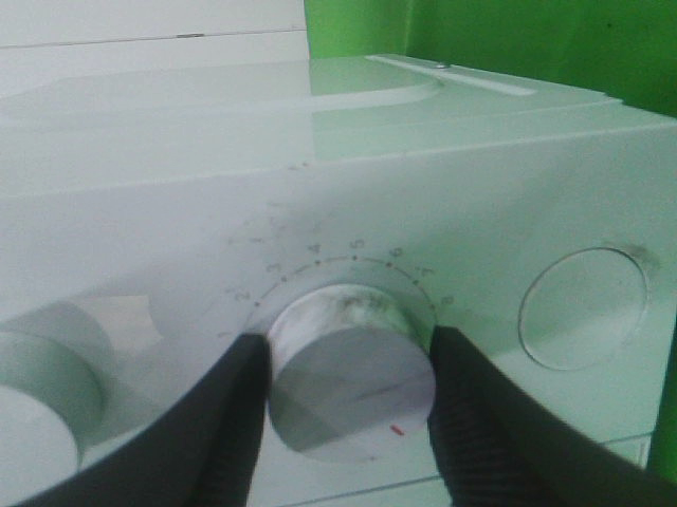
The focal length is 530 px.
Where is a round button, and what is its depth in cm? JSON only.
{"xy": [582, 306], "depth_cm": 13.5}
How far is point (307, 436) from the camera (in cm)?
11.3
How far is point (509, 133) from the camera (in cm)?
12.4
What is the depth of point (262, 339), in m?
0.111
